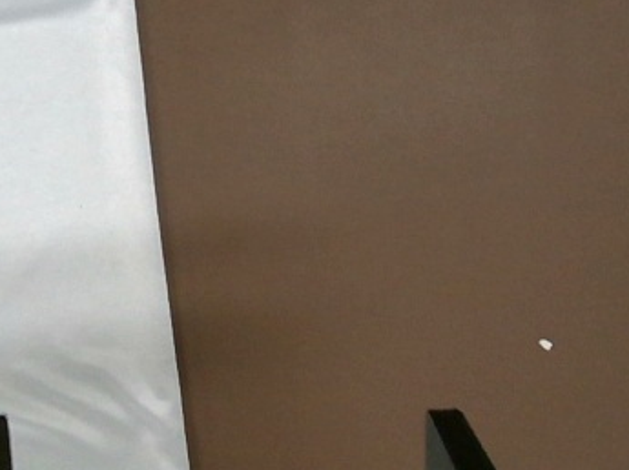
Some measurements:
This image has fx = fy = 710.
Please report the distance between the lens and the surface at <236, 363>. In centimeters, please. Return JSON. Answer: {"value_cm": 59}
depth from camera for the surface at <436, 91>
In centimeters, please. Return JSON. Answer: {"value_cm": 57}
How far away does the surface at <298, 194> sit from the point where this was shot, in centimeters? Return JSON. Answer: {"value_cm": 58}
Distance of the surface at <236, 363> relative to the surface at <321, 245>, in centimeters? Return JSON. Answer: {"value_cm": 12}
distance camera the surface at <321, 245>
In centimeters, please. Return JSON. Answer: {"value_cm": 58}
